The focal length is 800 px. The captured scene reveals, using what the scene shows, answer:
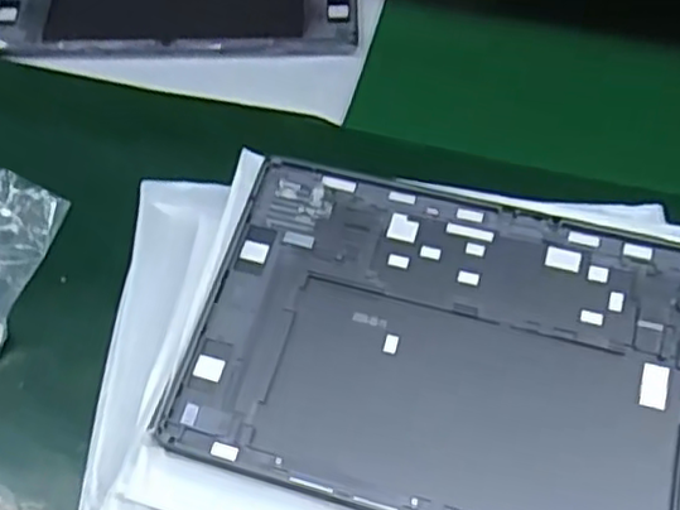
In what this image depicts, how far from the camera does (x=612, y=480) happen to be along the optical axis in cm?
35.1

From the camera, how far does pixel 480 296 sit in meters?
0.394

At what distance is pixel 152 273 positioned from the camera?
418mm

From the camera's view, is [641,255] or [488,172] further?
[488,172]

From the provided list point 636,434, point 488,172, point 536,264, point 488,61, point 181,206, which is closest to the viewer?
point 636,434

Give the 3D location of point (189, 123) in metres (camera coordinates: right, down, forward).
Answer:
(-0.093, -0.080, 0.490)

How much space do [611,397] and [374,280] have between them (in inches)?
4.72

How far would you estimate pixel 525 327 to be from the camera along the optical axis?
0.385 m

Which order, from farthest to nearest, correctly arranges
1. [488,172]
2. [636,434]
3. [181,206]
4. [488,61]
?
1. [488,61]
2. [488,172]
3. [181,206]
4. [636,434]

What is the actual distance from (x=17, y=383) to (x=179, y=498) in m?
0.123

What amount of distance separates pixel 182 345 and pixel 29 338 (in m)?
0.093

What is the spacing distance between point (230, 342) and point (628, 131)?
0.281m

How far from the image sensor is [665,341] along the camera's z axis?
380 millimetres

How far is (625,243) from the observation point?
409 mm

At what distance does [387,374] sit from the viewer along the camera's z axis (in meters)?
0.374

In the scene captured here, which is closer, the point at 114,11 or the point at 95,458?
the point at 95,458

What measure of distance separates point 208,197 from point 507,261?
169 mm

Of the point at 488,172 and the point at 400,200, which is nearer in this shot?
the point at 400,200

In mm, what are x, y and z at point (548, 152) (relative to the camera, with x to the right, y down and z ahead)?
(123, -60, 501)

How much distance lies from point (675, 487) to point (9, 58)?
1.503ft

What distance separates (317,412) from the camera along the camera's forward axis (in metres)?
0.362

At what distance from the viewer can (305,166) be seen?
0.431 metres

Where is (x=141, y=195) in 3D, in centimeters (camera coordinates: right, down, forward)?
(-11.4, -3.4, 45.2)
